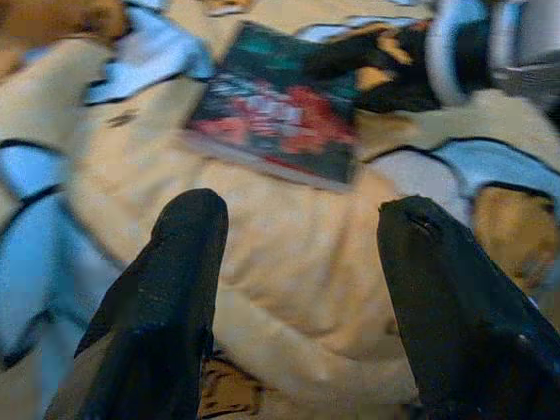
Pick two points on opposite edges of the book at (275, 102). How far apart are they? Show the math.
Actual size ≈ 12.9 cm
Edges: (210, 81), (354, 128)
Size in pixels = sqrt((354 - 210)^2 + (128 - 81)^2) = 151 px
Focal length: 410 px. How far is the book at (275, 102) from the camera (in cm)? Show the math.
Distance from the camera = focal length * actual size / size in pixels = 410 * 12.9 / 151 = 35.0 cm
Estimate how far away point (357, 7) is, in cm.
48.3
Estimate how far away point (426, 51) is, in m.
0.264
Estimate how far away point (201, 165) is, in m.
0.295
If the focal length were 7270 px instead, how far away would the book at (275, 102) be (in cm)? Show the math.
Distance from the camera = focal length * actual size / size in pixels = 7270 * 12.9 / 151 = 621.1 cm
